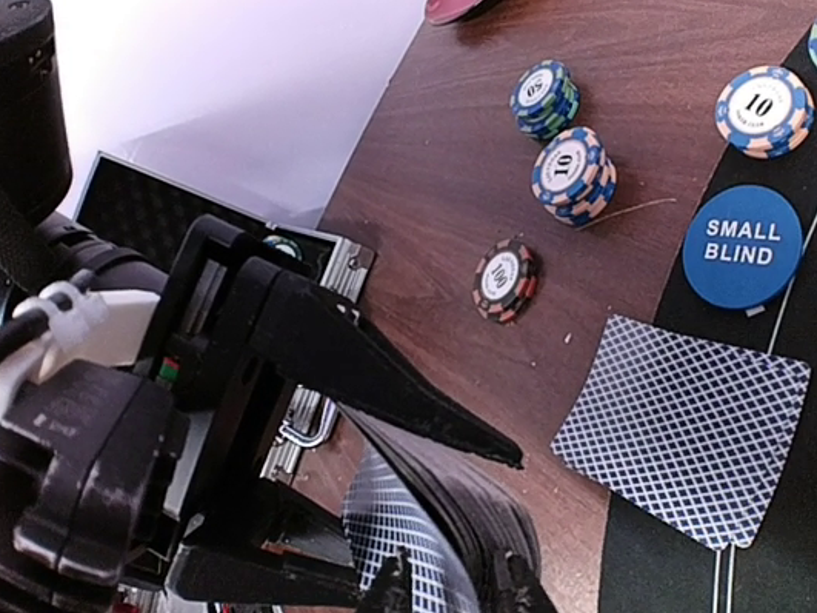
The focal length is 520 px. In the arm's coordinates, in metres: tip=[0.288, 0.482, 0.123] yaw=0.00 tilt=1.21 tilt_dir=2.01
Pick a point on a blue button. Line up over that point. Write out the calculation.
Blue button: at (743, 239)
Spot straight below the gripper: (685, 568)
Offset right in the image ≈ 0.053 m
Offset up in the image ≈ 0.104 m
Image right, in the arm's axes = (cos(yaw), sin(yaw)) = (cos(0.00), sin(0.00)) = (1.000, 0.000)
Image up, in the arm's axes = (-sin(yaw), cos(yaw)) = (0.000, 1.000)
Move = offset right × image right + offset up × image up = 0.053 × (1.000, 0.000) + 0.104 × (0.000, 1.000) = (0.053, 0.104) m
New position = tip + move = (0.288, 0.482) + (0.053, 0.104) = (0.341, 0.586) m
Length of the move = √(0.053² + 0.104²) = 0.117 m
Lined up before the move (within 0.02 m)? 0.117 ≥ 0.02, so no
